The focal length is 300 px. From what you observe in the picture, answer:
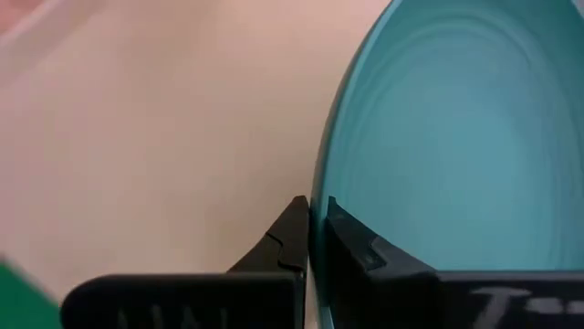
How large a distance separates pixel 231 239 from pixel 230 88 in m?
0.140

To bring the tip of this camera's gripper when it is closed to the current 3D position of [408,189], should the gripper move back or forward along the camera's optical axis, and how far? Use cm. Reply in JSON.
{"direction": "forward", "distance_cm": 2.6}

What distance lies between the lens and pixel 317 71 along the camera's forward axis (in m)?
0.299

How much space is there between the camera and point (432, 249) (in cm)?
13.9

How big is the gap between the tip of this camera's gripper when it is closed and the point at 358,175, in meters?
0.026

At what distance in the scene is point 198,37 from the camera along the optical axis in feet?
0.952

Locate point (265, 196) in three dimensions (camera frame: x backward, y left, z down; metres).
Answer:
(-0.261, 0.022, 0.030)

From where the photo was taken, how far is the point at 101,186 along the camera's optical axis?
0.246 m

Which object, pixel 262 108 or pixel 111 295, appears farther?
pixel 262 108

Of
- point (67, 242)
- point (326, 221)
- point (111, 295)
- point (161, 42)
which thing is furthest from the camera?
point (161, 42)

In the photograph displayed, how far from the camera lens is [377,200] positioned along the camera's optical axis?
12.7 centimetres

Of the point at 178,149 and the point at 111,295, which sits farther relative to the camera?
the point at 178,149

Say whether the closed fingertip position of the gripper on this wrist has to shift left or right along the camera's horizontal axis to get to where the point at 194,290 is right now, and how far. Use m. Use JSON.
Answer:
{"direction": "left", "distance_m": 0.021}

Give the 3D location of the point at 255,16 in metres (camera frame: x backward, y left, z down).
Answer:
(-0.305, 0.037, -0.149)

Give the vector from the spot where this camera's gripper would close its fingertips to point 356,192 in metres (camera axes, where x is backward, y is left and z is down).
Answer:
(-0.013, -0.017, -0.006)

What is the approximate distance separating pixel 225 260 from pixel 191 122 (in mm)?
127

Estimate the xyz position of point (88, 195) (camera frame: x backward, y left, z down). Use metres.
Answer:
(-0.243, 0.168, 0.028)

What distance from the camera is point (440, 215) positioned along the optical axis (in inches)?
5.59

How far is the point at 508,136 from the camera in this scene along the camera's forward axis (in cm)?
15.6

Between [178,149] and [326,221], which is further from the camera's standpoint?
[178,149]

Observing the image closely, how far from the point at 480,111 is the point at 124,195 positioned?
10.27 inches

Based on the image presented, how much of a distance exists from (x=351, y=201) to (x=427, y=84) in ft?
0.215

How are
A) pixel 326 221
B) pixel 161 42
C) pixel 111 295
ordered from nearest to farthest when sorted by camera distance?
pixel 111 295
pixel 326 221
pixel 161 42

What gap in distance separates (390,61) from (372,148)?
0.121ft

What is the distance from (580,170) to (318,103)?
0.195m

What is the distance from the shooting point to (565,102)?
0.163m

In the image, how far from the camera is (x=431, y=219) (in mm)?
140
